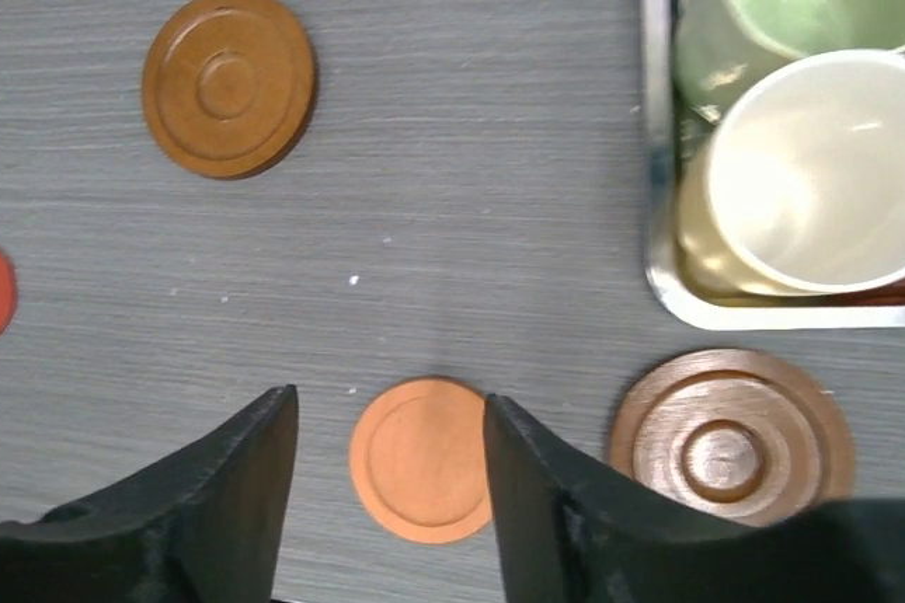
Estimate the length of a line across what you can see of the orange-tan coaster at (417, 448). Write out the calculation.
Real size ≈ 8.7 cm
Opposite edges: (412, 380), (424, 541)
Size in pixels = √((424 - 412)² + (541 - 380)²) = 161 px
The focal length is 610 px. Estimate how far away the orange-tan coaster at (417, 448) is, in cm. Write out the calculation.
Depth = focal length × real size / size in pixels = 610 × 8.7 / 161 = 33.0 cm
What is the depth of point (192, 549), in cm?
7.9
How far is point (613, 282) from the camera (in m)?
0.314
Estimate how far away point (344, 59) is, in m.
0.346
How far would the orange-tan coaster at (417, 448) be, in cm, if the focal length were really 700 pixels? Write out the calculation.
Depth = focal length × real size / size in pixels = 700 × 8.7 / 161 = 37.8 cm
